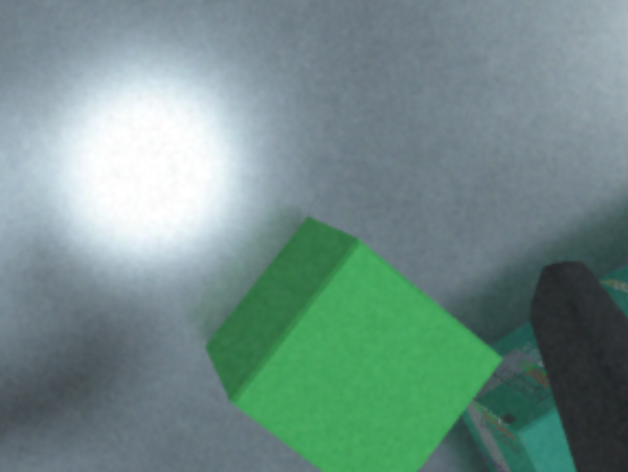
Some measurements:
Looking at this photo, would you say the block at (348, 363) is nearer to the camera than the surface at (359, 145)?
Yes.
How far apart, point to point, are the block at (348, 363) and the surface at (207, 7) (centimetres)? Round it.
Roughly 11 cm.
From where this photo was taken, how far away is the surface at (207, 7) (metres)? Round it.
Around 0.23 m.
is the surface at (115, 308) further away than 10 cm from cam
Yes.
